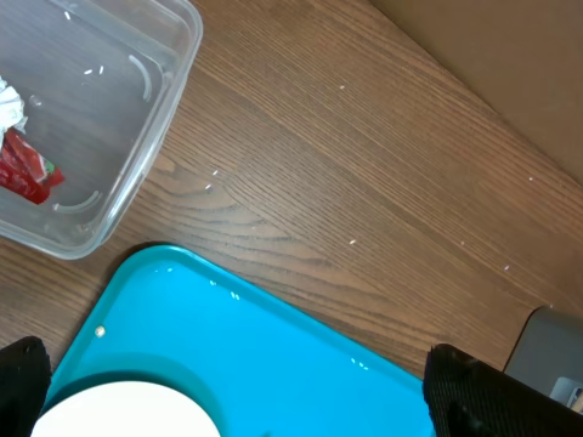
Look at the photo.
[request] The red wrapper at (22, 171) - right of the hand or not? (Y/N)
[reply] N.
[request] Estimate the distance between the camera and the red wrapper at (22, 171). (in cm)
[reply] 29.7 centimeters.
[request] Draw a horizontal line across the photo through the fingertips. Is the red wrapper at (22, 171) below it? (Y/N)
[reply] N.
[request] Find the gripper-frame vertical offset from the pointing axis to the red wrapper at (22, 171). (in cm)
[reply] Down by 2.6 centimeters.
